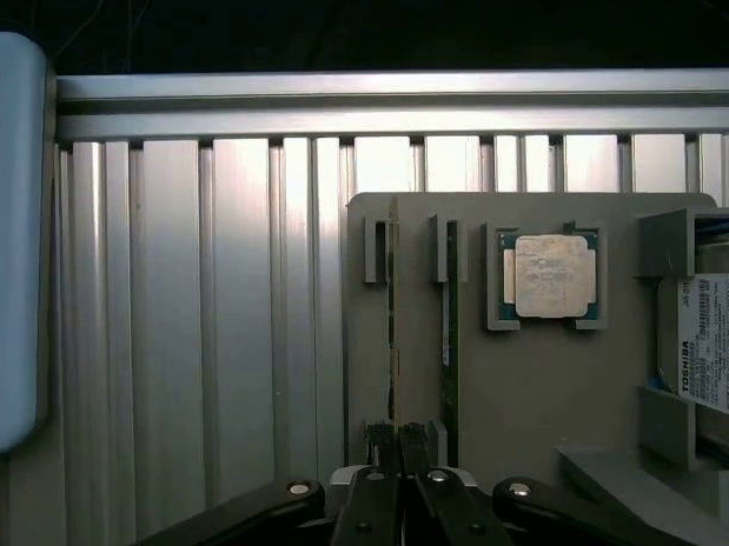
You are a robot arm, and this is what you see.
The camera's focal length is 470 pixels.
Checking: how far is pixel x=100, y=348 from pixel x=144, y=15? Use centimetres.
114.9 centimetres
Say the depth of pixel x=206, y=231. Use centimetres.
26.3 centimetres
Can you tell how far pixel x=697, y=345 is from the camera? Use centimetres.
22.0 centimetres
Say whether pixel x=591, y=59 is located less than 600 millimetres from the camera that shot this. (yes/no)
no
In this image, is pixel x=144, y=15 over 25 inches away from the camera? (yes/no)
yes
